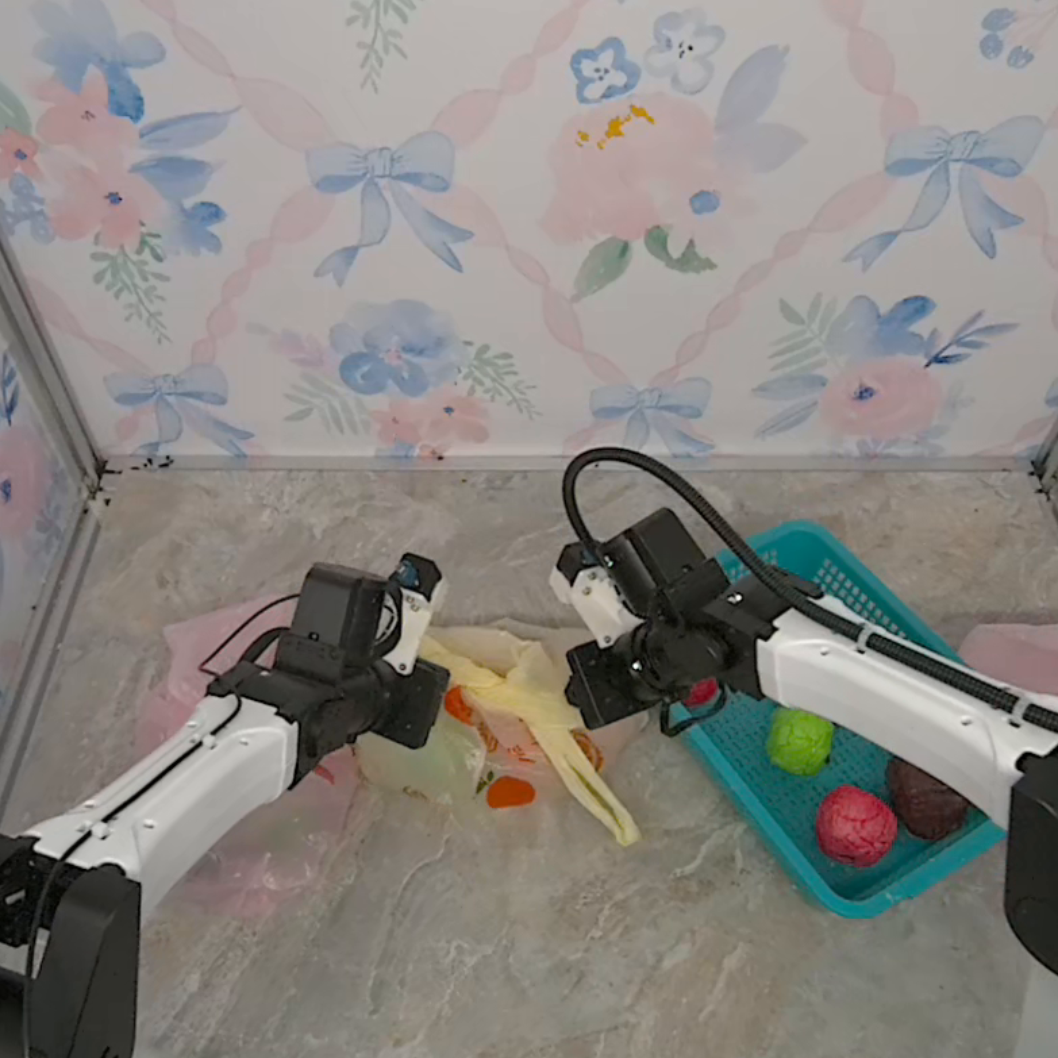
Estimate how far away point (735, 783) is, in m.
0.856
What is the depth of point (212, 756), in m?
0.572
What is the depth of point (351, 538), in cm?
116.5
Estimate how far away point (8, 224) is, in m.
1.022
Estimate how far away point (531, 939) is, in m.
0.880
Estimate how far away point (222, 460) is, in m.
1.259
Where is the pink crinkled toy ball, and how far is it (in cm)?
(855, 824), 87.6 cm
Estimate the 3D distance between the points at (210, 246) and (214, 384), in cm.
18.2
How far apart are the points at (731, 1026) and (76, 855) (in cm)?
58.3
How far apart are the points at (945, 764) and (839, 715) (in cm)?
7.3
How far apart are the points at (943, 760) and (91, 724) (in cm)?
80.6
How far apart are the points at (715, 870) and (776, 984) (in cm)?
10.7
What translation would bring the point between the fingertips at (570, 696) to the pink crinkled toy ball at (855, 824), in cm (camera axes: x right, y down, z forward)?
24.6, 10.8, -2.5
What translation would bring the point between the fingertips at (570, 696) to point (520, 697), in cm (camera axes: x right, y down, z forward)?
-4.5, 0.0, -1.2
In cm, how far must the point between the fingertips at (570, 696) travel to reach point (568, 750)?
4.8
